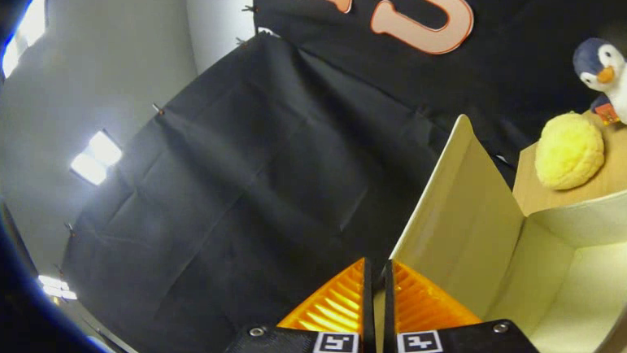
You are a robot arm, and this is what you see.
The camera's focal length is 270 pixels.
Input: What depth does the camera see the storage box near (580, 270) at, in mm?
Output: Around 226 mm.
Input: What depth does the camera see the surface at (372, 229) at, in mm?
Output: Around 869 mm.
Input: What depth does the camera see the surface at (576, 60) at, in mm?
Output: Around 239 mm.
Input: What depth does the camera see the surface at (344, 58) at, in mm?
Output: Around 968 mm.
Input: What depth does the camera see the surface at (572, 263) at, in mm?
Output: Around 248 mm.
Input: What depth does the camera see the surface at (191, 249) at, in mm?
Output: Around 823 mm.
